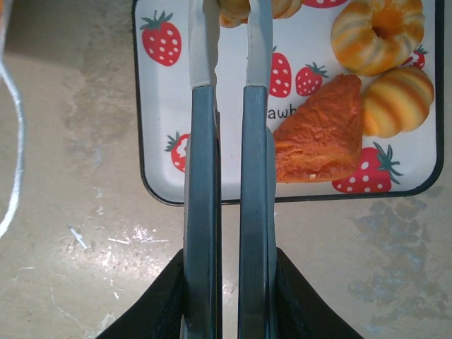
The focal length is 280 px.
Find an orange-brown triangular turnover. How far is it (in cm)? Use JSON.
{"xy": [318, 138], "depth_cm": 28.3}
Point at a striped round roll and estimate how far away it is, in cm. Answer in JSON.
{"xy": [397, 101], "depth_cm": 28.7}
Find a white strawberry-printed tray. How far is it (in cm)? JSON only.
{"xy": [152, 106], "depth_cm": 32.7}
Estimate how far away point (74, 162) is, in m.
0.336
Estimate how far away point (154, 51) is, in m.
0.324
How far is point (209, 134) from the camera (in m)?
0.082
